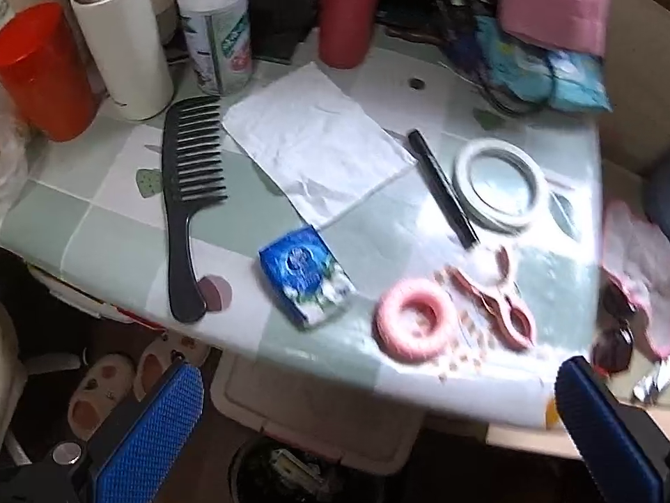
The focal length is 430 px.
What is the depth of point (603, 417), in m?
0.088
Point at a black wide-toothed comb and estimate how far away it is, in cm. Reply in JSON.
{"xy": [188, 198], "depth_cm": 36.3}
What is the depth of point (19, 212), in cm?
32.7
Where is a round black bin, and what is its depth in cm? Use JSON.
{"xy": [303, 501], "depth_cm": 83.7}
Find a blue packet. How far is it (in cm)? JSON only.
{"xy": [304, 285], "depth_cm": 34.2}
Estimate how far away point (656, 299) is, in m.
0.562
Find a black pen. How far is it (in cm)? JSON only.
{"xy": [439, 187], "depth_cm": 40.5}
